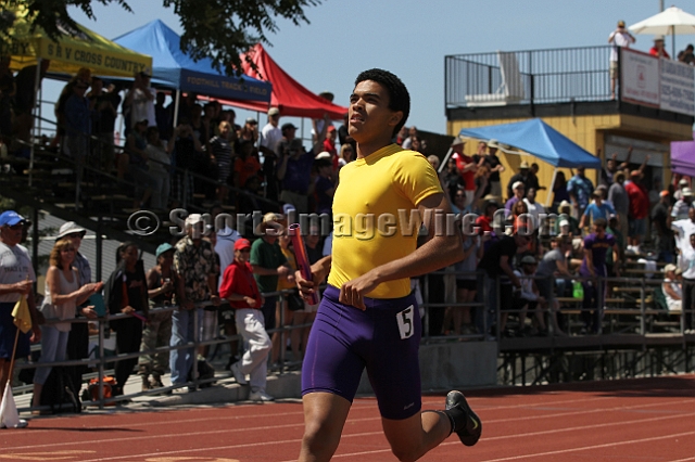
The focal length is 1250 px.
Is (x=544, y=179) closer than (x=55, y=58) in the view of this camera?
No

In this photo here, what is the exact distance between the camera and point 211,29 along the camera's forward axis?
57.5ft

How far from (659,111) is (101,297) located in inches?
1092

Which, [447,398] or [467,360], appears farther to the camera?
[467,360]

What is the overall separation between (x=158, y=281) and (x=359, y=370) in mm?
9218

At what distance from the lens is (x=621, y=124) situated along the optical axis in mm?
35312

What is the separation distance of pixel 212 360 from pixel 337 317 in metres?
10.7

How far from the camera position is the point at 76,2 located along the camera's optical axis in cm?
1659

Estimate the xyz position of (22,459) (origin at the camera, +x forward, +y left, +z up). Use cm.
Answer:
(895, 234, -164)

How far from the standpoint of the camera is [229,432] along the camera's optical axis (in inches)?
437

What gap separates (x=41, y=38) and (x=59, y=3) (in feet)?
4.34

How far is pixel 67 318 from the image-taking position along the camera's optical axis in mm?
12375

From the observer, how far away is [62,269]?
12414 mm

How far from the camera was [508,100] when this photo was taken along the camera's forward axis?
1458 inches

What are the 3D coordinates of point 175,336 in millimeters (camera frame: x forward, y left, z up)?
(13891, 1918, -1180)

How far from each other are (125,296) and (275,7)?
613 centimetres

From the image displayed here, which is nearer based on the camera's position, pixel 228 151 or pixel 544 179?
pixel 228 151

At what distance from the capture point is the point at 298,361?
15414 mm

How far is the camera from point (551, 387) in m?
17.2

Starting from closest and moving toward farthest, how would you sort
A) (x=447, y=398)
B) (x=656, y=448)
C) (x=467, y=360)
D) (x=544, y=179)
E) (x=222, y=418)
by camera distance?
(x=447, y=398), (x=656, y=448), (x=222, y=418), (x=467, y=360), (x=544, y=179)

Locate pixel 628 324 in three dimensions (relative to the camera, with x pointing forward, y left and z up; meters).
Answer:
(21.70, -4.89, -1.64)

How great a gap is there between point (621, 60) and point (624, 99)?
3.63 ft

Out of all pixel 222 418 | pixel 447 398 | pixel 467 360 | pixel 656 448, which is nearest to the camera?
pixel 447 398
